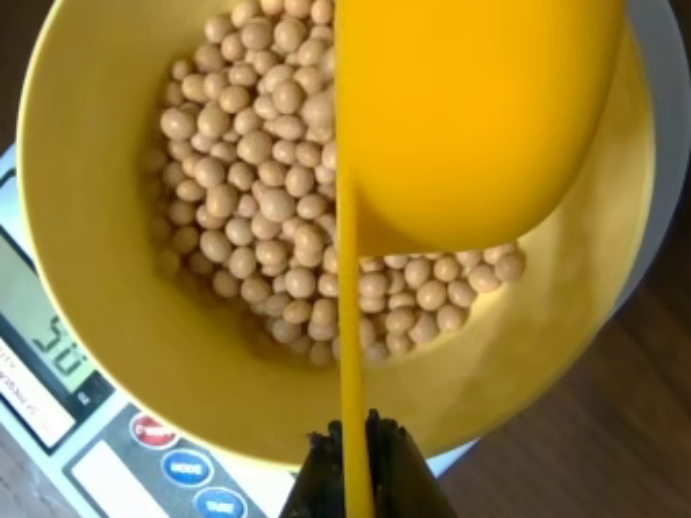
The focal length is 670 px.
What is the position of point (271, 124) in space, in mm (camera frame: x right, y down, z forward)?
(-17, -31, 155)

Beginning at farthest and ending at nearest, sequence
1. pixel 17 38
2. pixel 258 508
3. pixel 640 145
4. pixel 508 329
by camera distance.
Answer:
pixel 17 38 → pixel 258 508 → pixel 508 329 → pixel 640 145

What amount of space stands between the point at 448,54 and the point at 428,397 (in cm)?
8.1

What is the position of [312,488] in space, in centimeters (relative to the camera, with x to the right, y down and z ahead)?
(-0.4, 2.6, 7.5)

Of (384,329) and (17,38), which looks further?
(17,38)

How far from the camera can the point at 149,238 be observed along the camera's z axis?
0.159m

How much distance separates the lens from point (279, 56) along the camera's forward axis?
0.157 m

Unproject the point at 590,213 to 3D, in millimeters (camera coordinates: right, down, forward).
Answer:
(47, -9, 129)

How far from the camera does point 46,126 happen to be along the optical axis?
0.133m

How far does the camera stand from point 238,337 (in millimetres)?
161

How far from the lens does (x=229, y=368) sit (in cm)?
15.1

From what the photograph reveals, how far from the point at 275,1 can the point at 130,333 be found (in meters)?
0.084

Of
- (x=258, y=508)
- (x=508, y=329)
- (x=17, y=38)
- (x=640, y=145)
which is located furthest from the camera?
(x=17, y=38)

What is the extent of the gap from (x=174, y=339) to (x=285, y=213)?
0.123 ft

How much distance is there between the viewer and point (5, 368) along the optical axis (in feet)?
0.657

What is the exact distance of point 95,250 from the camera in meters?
0.142

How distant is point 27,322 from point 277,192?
0.096 metres

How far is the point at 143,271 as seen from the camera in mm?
154

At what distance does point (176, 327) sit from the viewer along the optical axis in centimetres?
15.1

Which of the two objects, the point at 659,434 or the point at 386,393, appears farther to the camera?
the point at 659,434

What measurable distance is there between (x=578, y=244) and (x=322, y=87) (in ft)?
0.219

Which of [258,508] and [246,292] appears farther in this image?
[258,508]

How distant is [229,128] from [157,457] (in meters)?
0.098
